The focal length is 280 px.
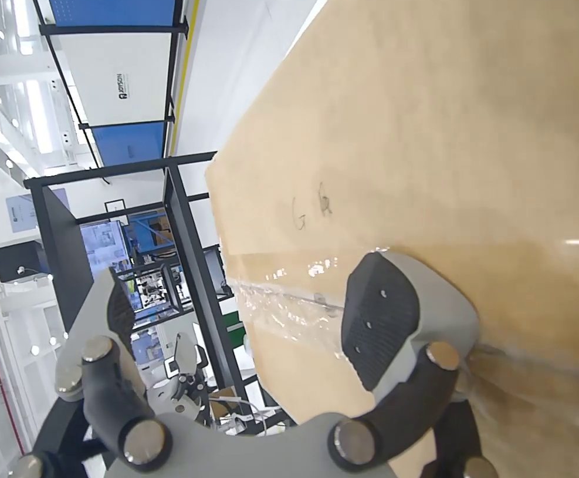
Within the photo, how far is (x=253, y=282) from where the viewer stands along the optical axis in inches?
9.39

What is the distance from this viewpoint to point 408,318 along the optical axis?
0.082 meters

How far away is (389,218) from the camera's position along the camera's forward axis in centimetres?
10.6

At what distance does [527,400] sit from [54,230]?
82.1 centimetres

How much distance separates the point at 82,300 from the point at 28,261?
2.980 meters

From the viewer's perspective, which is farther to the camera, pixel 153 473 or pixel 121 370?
pixel 121 370

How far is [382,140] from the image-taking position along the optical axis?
3.90 inches

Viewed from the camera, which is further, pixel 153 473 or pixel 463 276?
pixel 463 276

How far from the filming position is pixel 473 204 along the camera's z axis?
8.0 centimetres

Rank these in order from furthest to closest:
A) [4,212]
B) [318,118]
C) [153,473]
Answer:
[4,212], [318,118], [153,473]

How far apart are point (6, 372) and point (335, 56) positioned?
5523 mm

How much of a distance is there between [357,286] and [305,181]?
0.063 metres

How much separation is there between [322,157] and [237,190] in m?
0.109

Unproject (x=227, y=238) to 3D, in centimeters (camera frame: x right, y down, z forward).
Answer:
(-6.1, 0.2, 27.0)

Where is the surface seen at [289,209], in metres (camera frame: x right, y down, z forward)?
(0.000, -0.015, 0.163)

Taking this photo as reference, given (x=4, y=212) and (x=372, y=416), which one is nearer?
(x=372, y=416)

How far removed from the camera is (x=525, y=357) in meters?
0.078

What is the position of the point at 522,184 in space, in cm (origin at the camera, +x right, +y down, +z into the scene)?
(5.6, -1.3, 6.8)

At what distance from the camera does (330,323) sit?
0.159m

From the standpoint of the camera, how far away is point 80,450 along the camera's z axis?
67mm

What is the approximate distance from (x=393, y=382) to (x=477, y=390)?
3.5 cm

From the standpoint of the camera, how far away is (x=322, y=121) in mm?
121

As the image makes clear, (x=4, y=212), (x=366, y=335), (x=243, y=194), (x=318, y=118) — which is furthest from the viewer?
(x=4, y=212)
